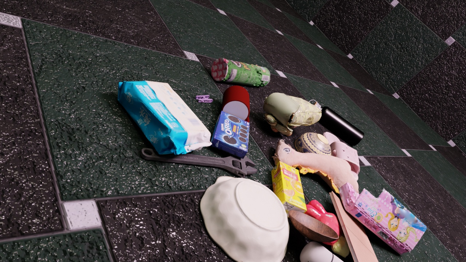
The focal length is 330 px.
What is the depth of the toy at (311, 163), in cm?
87.3
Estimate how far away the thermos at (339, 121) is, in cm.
123.6
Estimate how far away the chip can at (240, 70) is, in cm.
109.0
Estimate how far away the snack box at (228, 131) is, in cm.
79.7
